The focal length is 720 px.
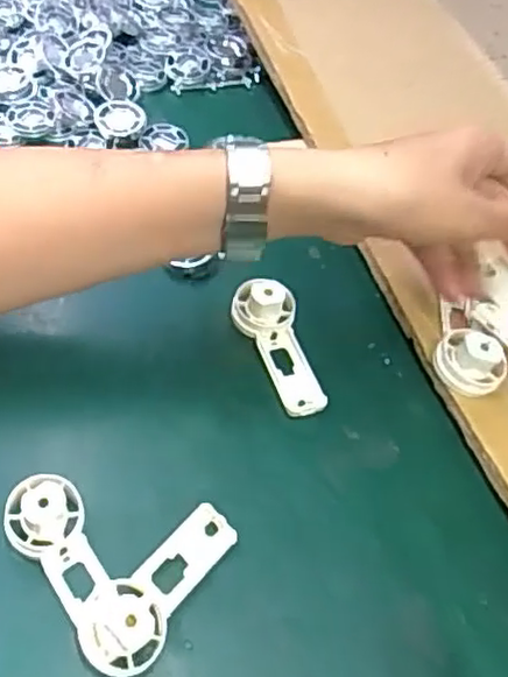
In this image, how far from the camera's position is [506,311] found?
1.589ft

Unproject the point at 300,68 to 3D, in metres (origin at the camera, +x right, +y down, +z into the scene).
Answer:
(0.038, -0.232, 0.607)

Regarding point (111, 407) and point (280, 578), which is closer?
point (280, 578)

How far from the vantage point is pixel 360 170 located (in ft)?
1.221

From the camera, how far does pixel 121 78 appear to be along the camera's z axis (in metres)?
0.578

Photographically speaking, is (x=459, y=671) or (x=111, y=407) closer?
(x=459, y=671)

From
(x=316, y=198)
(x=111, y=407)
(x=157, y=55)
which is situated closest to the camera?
(x=316, y=198)

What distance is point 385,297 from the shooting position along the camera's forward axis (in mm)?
508

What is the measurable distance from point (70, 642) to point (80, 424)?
121 mm

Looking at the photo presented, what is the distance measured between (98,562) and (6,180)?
0.643ft

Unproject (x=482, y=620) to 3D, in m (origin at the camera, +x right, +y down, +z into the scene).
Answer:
(0.109, 0.136, 0.397)

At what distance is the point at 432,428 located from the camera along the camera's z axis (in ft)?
1.499

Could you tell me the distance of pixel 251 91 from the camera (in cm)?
63.1

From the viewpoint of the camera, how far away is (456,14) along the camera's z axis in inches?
28.74

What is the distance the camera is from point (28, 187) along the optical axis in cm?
34.6

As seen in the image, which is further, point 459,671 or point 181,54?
point 181,54

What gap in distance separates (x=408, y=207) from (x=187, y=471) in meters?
0.186

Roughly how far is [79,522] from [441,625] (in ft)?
0.609

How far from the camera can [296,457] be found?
1.410 ft

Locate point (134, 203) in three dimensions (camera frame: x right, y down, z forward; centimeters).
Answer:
(-6.1, -6.9, 35.5)

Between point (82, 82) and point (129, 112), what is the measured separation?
0.194 feet

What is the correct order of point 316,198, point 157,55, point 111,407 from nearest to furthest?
point 316,198 < point 111,407 < point 157,55

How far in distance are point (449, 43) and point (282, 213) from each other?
422mm
